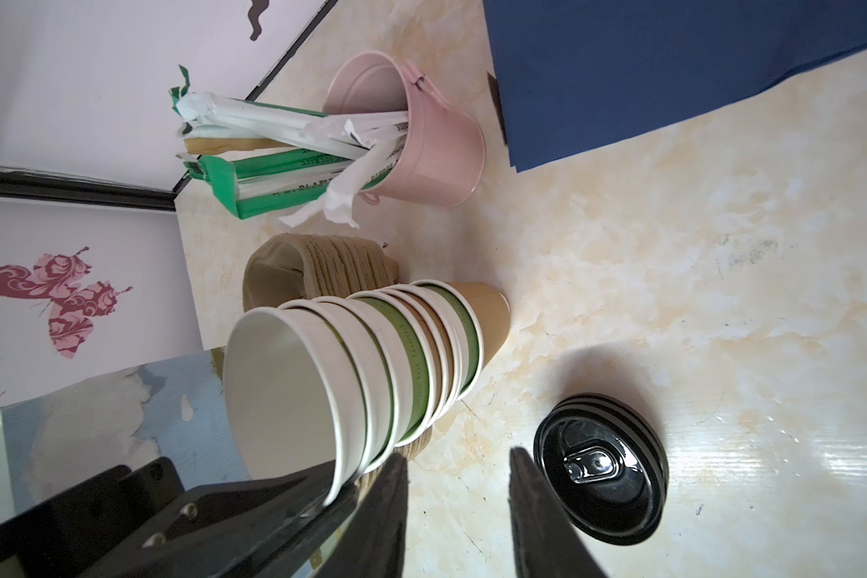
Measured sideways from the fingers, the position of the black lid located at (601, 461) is one hundred eight millimetres right.
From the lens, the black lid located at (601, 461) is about two hundred fifty millimetres away.
